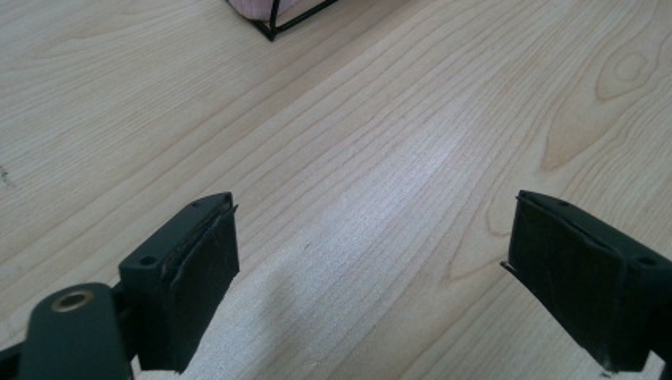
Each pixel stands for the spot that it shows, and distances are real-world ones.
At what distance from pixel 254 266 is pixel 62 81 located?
0.149 m

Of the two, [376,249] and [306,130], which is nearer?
[376,249]

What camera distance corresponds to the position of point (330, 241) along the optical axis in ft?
0.465

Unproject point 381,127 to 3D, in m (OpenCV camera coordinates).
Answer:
(0.022, -0.030, 0.166)

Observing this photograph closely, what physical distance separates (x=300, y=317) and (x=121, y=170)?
4.19 inches

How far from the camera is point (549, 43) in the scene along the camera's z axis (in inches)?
7.44

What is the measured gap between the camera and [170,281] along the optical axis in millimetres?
64

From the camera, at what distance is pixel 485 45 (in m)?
0.189

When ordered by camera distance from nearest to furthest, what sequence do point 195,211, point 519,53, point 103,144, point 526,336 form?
1. point 195,211
2. point 526,336
3. point 103,144
4. point 519,53

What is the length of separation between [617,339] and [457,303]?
0.228ft

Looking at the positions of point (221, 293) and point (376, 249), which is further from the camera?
point (376, 249)

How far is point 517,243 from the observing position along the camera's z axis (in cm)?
9.2

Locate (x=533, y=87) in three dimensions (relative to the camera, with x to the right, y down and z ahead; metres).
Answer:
(0.102, -0.052, 0.176)

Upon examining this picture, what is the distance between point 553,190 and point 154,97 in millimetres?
197

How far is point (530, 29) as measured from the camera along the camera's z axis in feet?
0.637

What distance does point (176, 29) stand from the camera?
0.197 m

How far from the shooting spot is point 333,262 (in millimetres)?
138
